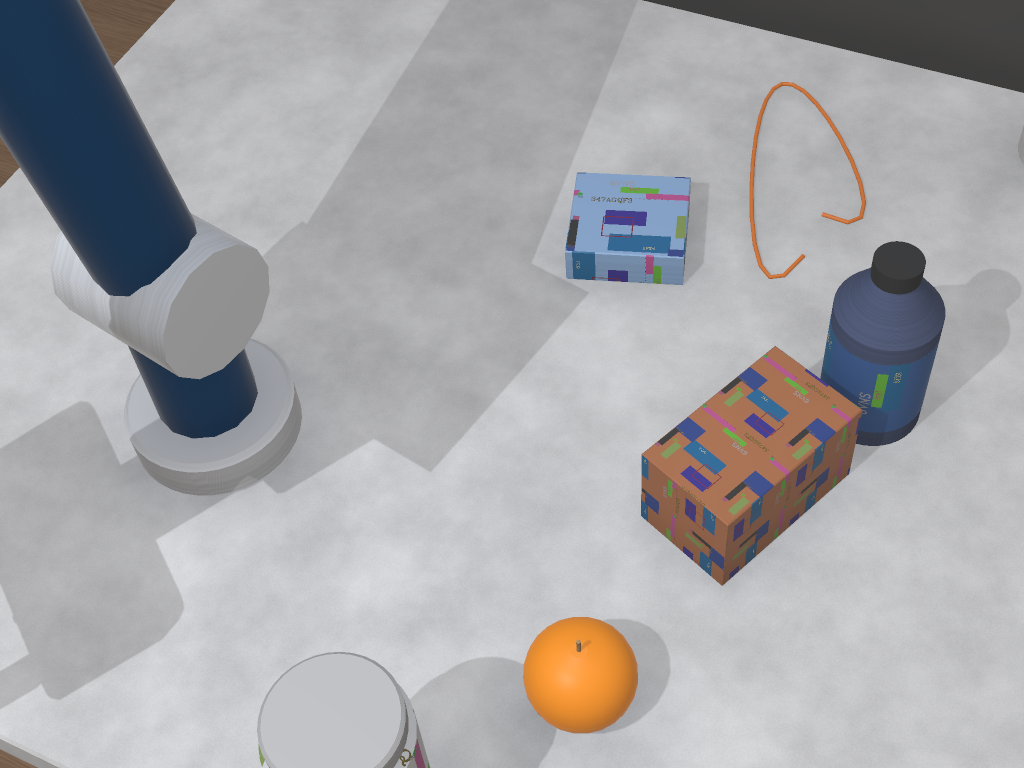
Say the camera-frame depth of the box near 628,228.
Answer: ~102.0 centimetres
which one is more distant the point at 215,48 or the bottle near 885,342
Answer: the point at 215,48
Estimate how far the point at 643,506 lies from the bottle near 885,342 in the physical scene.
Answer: ~17.7 centimetres
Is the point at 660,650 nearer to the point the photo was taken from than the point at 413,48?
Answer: yes
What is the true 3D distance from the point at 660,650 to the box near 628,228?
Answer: ~31.5 centimetres
